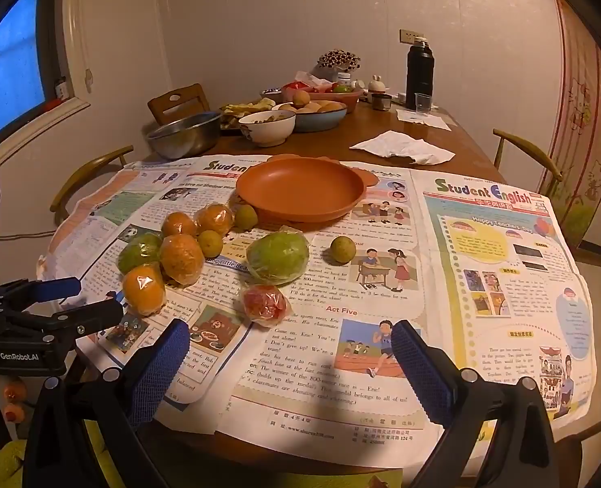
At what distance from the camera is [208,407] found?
0.414 feet

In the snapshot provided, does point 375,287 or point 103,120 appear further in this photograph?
point 103,120

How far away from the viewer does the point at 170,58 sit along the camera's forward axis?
1031 mm

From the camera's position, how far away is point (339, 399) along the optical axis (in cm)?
13.2

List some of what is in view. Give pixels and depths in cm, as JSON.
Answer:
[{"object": "empty orange plate", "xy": [300, 188], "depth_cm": 31.3}, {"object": "small red fruit", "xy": [265, 303], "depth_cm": 16.4}, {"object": "black flask", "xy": [419, 72], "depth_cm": 64.8}, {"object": "big green fruit", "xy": [278, 257], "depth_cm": 18.6}]

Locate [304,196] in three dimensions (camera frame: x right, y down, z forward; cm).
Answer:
(0.5, -5.9, 30.2)

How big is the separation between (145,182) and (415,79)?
0.90 metres

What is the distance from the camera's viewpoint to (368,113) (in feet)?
2.21

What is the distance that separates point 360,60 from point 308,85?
0.45 metres

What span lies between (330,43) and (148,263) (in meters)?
1.27

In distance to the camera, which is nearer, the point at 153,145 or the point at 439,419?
the point at 439,419

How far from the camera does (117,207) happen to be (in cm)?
34.3

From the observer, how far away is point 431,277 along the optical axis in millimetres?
201

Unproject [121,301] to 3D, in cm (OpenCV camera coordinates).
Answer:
(-17.8, 5.6, 19.7)

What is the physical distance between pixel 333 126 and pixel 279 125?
0.562ft

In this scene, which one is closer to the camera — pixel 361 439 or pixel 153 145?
pixel 361 439

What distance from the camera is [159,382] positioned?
6.9cm

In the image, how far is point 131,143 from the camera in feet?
3.33
